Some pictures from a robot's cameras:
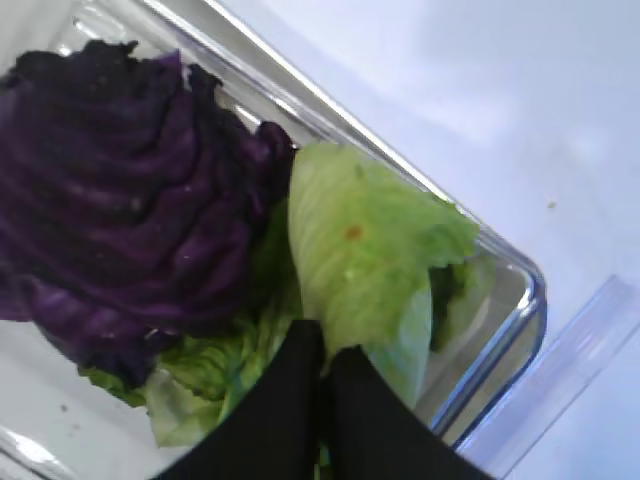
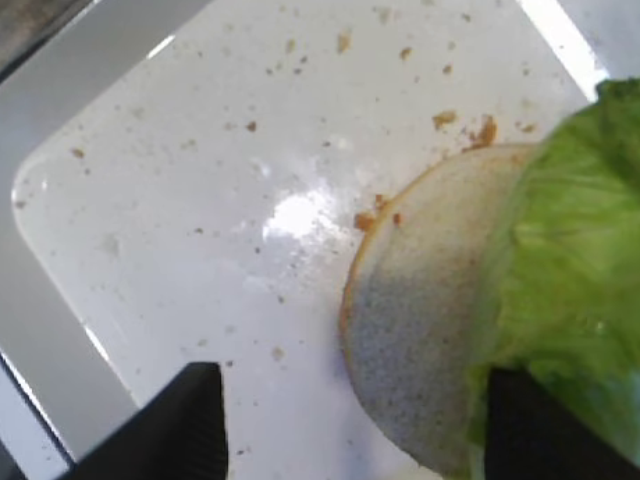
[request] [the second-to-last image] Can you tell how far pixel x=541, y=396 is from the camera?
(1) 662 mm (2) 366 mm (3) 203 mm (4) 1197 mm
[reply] (3) 203 mm
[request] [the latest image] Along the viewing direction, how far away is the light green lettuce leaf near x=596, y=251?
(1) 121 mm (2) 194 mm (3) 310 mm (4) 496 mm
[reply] (1) 121 mm
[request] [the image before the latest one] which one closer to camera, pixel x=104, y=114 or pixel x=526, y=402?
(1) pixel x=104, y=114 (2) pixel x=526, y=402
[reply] (1) pixel x=104, y=114
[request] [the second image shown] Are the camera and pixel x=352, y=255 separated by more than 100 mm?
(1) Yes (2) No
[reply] (1) Yes
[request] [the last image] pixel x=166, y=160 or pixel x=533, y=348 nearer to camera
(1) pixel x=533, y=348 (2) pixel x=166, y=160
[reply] (1) pixel x=533, y=348
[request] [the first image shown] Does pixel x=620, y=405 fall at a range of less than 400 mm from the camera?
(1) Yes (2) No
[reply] (1) Yes
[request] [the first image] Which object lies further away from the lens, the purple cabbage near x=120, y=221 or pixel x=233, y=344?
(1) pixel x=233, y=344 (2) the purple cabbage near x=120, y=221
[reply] (1) pixel x=233, y=344
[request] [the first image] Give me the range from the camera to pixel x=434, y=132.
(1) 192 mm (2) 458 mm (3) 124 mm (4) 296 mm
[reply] (1) 192 mm
